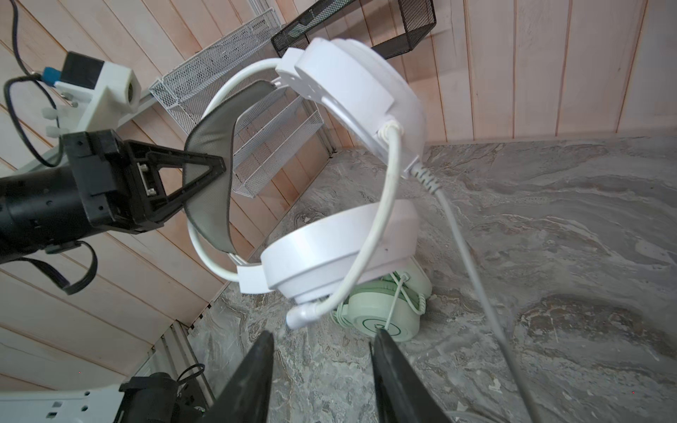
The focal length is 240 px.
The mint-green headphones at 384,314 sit 0.297 metres from the camera.
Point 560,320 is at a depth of 0.284 metres.
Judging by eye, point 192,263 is 0.674 metres from the camera.
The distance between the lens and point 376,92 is 0.140 metres.
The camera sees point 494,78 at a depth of 0.486 metres.
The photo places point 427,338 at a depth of 0.337 metres.
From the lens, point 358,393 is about 0.334 metres away.
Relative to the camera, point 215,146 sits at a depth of 0.246 metres.
